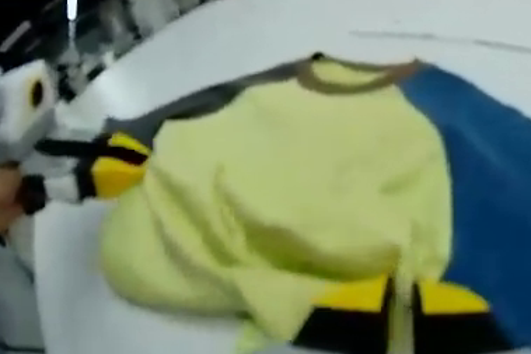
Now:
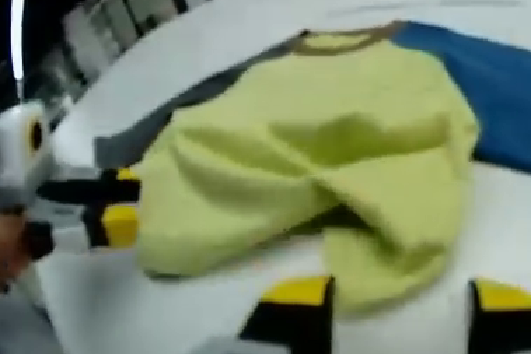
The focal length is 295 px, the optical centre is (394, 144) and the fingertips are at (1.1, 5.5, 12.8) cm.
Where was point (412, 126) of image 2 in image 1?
[358, 250]
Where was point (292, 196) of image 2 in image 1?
[216, 285]
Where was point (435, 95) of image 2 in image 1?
[412, 191]
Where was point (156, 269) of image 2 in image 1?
[110, 279]
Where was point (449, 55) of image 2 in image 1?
[454, 126]
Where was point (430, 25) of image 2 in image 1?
[453, 75]
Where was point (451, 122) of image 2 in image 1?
[405, 255]
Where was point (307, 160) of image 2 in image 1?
[245, 247]
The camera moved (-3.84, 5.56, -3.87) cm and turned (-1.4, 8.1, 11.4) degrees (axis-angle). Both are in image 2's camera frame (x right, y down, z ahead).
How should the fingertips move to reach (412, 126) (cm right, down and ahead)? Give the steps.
Match in image 1: (358, 250)
Lens distortion: small
Corrected for the turn = (358, 250) rotated by (1.4, -8.1, -11.4) degrees = (337, 253)
Shift in y = 253 - 126 = 127 px
Pixels from centre = 253 - 144 = 109 px
Depth = (focal length * move down - pixels from centre * move ahead) / shift = (295 * 5.56 - 109 * (-3.87)) / 127 = (1640.2 - (-421.83)) / 127 = 2062.03 / 127 = 16.2 cm
Right of the camera = (x - centre x) * depth / focal length = (412 - 394) * 16.2 / 295 = 1.0 cm
Down from the camera = (y - centre y) * depth / focal length = (126 - 144) * 16.2 / 295 = -1.0 cm
From the fingertips = (right, down, depth) - fingertips = (1.0, -1.0, 16.2) - (1.1, 5.5, 12.8) = (-0.1, -6.5, 3.4) cm
Between the fingers? no
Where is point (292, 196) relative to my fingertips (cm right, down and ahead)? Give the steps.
Match in image 1: (216, 285)
Lens distortion: too large to triangulate
Depth by eye ~ 14.7 cm
Right of the camera ~ -5.4 cm
Down from the camera ~ 2.7 cm
From the fingertips = (right, down, depth) - fingertips = (-5.4, 2.7, 14.7) - (1.1, 5.5, 12.8) = (-6.5, -2.8, 1.9) cm
Between the fingers? no
